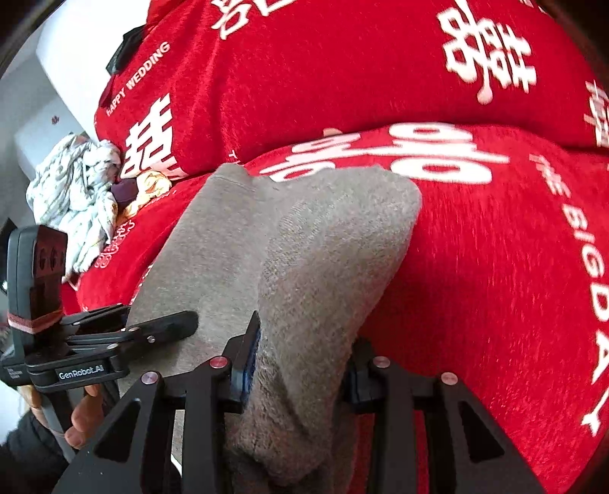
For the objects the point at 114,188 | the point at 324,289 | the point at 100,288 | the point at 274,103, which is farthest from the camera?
the point at 114,188

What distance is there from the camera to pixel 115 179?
0.678 metres

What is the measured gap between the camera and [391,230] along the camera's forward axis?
0.101 metres

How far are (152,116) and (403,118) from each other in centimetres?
69.2

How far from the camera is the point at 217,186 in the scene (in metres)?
0.238

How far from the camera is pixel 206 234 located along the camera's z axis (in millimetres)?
196

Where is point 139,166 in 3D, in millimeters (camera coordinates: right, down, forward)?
(-528, -307, 598)

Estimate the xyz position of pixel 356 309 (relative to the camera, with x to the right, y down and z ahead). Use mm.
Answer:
(23, 20, 89)

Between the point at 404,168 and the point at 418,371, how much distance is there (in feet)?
0.708

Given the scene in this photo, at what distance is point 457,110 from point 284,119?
12.62 inches

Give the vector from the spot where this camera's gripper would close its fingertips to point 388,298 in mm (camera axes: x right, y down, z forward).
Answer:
(58, -10, 18)

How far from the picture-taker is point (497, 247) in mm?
128

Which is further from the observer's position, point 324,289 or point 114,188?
point 114,188

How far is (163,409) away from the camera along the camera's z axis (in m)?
0.058

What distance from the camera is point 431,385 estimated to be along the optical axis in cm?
6.9

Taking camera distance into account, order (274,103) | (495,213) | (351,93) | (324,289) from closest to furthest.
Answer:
1. (324,289)
2. (495,213)
3. (351,93)
4. (274,103)

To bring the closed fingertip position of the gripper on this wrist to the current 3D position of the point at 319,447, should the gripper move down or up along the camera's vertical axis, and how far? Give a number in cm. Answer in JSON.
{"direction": "down", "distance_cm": 3.2}

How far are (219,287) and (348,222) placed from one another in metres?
0.106

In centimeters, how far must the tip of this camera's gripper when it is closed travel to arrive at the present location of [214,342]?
5.7

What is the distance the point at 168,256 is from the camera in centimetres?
18.3

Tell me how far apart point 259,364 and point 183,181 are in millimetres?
714

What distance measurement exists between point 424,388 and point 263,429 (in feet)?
0.197

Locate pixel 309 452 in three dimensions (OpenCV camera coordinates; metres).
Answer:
(0.004, 0.069, 0.063)

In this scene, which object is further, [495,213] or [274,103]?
[274,103]

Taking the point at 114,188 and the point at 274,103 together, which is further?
the point at 114,188

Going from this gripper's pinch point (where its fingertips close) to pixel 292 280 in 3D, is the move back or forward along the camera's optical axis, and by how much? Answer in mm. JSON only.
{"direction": "back", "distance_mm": 24}

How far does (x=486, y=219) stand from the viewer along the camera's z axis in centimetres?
14.7
